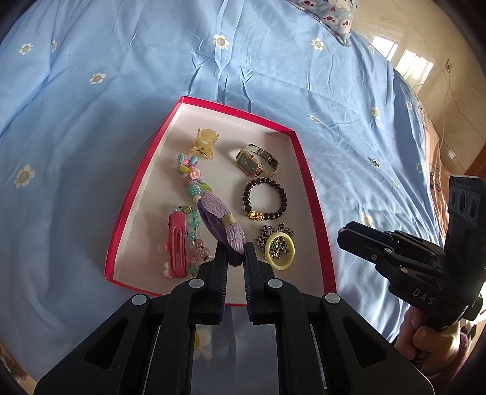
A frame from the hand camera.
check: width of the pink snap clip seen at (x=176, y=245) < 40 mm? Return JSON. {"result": true}
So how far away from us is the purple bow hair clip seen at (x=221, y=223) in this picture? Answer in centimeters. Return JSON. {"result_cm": 12.7}
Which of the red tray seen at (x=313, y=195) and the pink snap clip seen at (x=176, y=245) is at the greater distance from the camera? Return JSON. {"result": "red tray"}
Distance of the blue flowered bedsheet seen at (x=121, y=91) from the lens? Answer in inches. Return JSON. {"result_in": 12.0}
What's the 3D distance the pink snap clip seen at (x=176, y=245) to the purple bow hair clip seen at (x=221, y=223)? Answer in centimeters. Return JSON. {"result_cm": 5.4}
